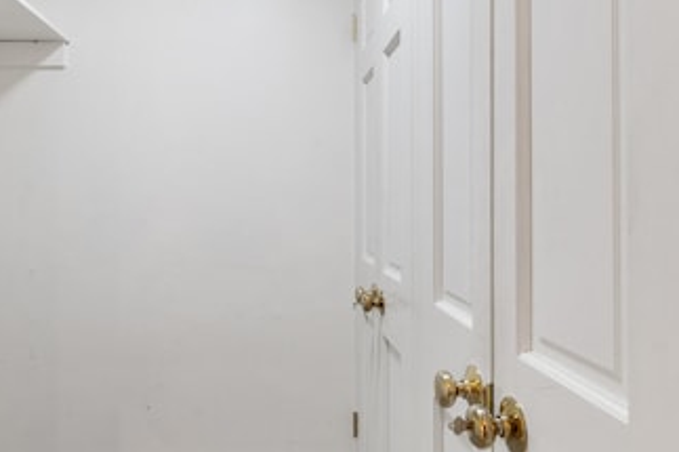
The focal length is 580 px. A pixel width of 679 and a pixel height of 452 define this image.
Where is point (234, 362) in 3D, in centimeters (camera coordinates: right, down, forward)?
(-41, 50, 214)

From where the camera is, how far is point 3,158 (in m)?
1.94

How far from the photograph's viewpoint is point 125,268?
2050 millimetres

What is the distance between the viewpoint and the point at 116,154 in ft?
6.60

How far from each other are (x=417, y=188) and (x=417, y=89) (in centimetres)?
20

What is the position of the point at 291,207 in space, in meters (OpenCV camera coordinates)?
(-0.20, -0.07, 2.14)

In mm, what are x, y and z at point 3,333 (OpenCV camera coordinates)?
(-1255, 402, 1975)

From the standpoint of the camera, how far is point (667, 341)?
1.67ft

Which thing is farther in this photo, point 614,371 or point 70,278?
point 70,278

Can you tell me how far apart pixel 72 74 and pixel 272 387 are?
1.38 meters

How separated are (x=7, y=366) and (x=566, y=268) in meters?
2.03

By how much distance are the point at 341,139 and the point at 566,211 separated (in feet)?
5.04

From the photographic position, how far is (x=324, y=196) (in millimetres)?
2154

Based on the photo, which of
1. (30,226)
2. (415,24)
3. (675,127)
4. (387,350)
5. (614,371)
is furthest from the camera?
(30,226)

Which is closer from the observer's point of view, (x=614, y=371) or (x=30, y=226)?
(x=614, y=371)

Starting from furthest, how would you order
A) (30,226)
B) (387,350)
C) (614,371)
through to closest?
(30,226) > (387,350) > (614,371)

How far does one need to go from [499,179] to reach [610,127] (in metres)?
0.23

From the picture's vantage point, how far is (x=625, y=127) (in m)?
0.56

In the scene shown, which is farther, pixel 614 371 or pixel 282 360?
pixel 282 360

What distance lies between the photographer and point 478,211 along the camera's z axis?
874 millimetres

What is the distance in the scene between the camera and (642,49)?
0.53 m

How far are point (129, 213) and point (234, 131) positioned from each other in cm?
50

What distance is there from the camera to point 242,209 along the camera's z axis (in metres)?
2.11
